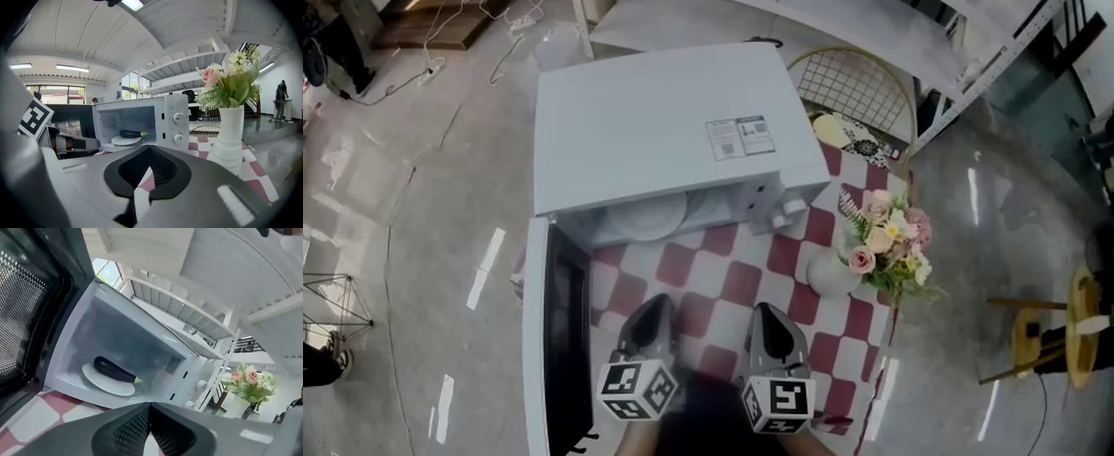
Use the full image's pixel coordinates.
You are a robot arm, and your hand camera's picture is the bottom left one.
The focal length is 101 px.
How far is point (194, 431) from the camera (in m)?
0.048
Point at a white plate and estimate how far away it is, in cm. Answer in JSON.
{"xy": [102, 383], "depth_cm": 21.2}
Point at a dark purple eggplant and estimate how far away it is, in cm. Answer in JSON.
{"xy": [115, 369], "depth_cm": 27.8}
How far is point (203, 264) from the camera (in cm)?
142.7
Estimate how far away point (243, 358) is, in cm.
330.9
